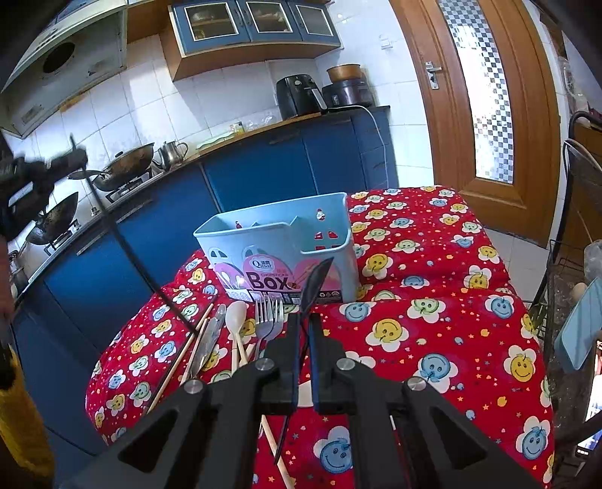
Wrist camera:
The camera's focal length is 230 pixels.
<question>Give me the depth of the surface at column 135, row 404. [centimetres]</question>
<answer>It's 19.2 cm away.</answer>
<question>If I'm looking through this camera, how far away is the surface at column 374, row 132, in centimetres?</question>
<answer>Around 123.0 cm.</answer>
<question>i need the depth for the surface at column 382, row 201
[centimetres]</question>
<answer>I'd say 44.5 cm.</answer>
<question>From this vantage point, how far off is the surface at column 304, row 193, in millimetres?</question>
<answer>That's 1051 mm.</answer>
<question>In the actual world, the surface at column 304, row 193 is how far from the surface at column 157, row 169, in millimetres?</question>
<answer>I'd say 808 mm.</answer>
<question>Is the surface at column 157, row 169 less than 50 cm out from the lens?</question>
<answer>No</answer>
